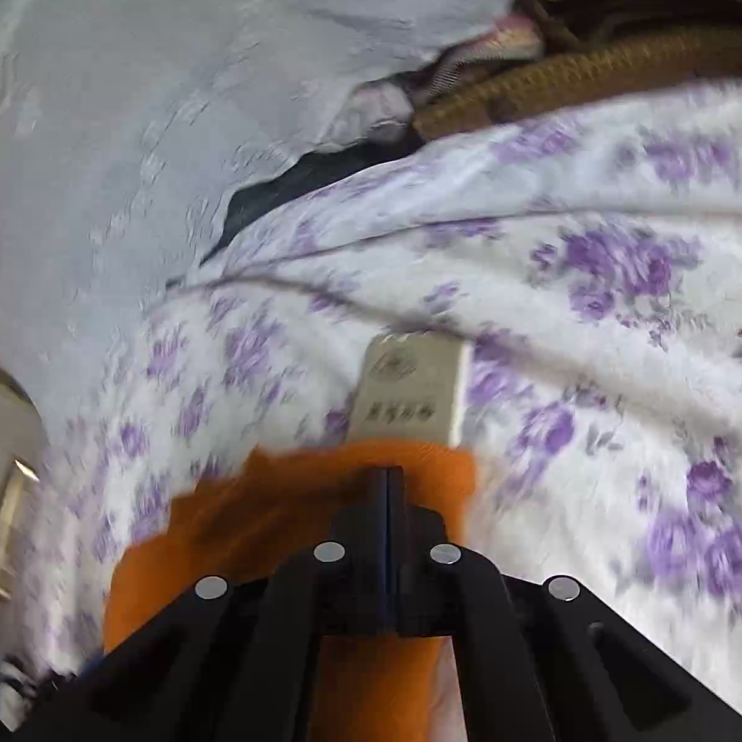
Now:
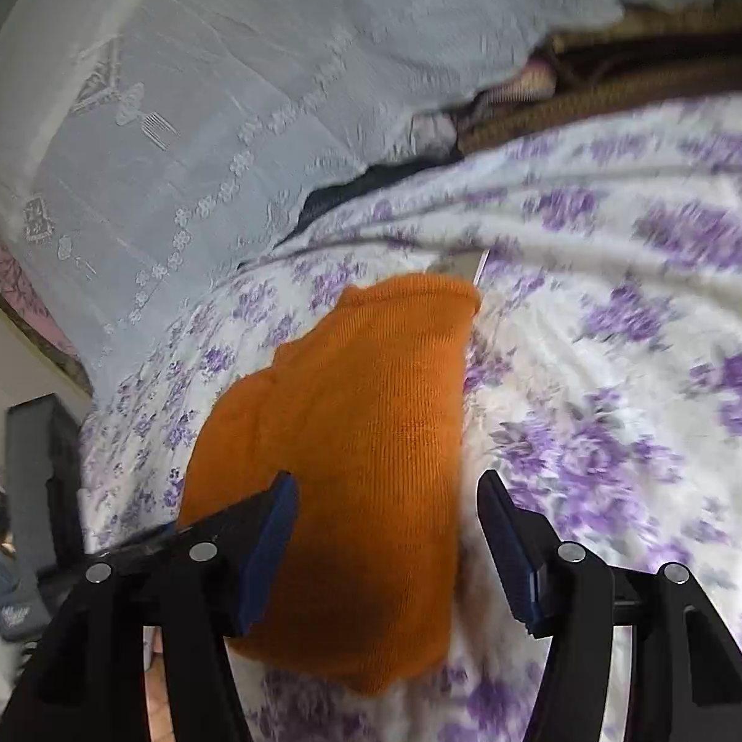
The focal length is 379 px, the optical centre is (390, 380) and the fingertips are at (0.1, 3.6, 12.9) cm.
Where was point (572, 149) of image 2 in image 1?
[612, 151]
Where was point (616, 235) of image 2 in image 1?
[706, 351]
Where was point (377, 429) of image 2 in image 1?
out of view
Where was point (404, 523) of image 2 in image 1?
out of view
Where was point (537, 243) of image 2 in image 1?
[560, 353]
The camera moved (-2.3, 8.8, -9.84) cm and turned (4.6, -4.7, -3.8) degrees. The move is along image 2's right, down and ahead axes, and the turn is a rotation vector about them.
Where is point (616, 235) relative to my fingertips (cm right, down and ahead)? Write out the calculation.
In image 1: (706, 351)
Lens distortion: too large to triangulate
Estimated depth ≈ 17.7 cm
Right of the camera ≈ 13.0 cm
Down from the camera ≈ -8.3 cm
From the fingertips = (right, down, depth) - fingertips = (13.0, -8.3, 17.7) - (0.1, 3.6, 12.9) = (12.9, -11.9, 4.8) cm
Between the fingers? no
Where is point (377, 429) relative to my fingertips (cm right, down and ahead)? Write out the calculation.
In image 1: out of view, so can't triangulate
Estimated depth ≈ 14.3 cm
Right of the camera = (x - centre x) * depth / focal length = (377 - 390) * 14.3 / 379 = -0.5 cm
Down from the camera = (y - centre y) * depth / focal length = (429 - 380) * 14.3 / 379 = 1.8 cm
From the fingertips = (right, down, depth) - fingertips = (-0.5, 1.8, 14.3) - (0.1, 3.6, 12.9) = (-0.6, -1.8, 1.4) cm
Between the fingers? no
